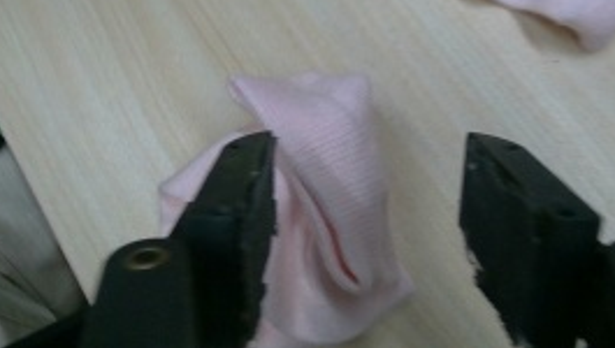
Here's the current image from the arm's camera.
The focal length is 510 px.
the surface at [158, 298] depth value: 2.4 inches
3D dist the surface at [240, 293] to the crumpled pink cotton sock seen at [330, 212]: 1.6 inches
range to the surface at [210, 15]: 6.8 inches
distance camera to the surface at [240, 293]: 2.9 inches
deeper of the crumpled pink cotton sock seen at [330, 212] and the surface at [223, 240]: the crumpled pink cotton sock seen at [330, 212]
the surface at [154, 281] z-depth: 2.5 inches
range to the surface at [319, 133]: 4.3 inches
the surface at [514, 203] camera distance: 3.0 inches
